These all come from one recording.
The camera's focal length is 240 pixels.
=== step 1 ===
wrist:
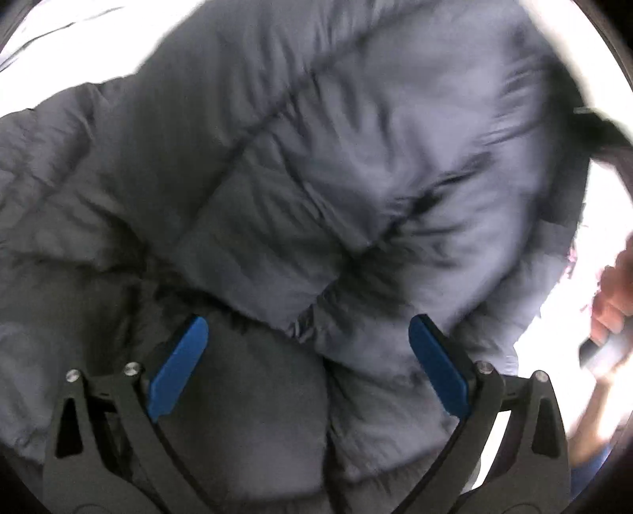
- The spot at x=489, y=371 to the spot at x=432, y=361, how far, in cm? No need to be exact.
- approximately 3 cm
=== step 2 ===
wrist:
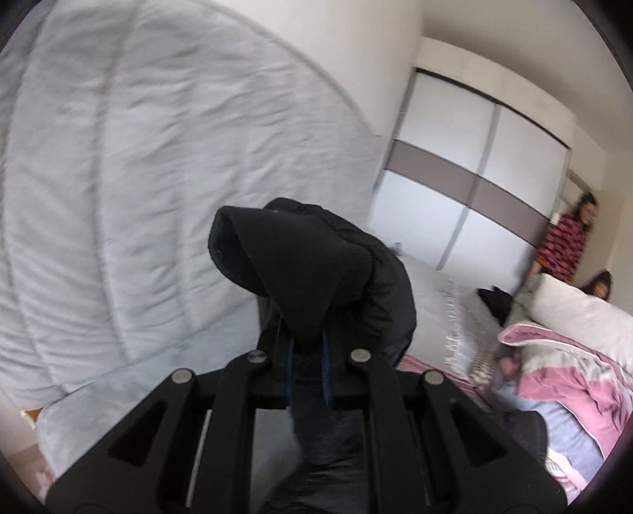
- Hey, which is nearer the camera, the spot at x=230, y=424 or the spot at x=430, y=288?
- the spot at x=230, y=424
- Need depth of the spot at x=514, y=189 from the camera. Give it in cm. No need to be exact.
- approximately 149 cm
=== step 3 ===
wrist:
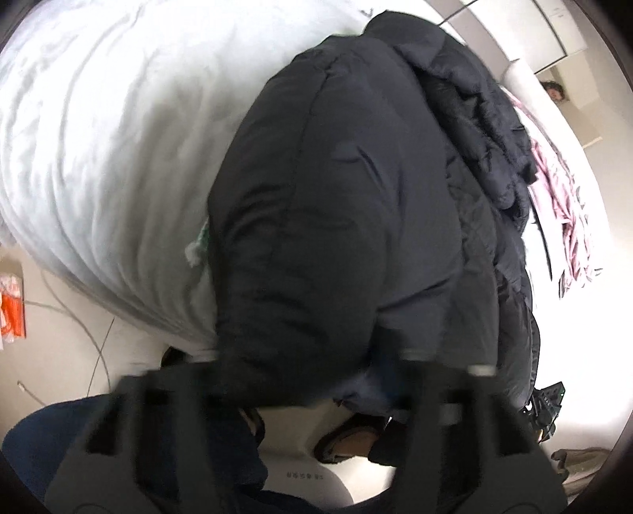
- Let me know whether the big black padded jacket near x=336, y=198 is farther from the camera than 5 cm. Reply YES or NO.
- YES
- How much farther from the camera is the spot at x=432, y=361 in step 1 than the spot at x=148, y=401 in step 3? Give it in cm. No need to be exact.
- 3 cm
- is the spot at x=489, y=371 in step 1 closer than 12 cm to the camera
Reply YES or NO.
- YES
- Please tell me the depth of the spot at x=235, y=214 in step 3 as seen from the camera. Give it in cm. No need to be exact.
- approximately 10 cm
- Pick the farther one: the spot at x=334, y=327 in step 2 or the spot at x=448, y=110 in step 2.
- the spot at x=448, y=110 in step 2
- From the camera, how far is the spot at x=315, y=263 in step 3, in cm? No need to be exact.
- approximately 9 cm
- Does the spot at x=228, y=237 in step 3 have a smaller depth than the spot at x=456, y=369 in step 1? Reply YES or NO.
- NO
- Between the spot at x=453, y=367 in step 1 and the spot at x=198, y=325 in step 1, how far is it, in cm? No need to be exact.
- approximately 11 cm
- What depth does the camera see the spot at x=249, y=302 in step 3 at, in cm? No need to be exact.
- approximately 9 cm
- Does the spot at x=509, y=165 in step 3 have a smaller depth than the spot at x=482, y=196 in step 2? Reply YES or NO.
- YES
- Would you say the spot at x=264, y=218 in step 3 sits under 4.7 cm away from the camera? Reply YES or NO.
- NO
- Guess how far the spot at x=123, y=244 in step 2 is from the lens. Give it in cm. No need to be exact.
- approximately 27 cm
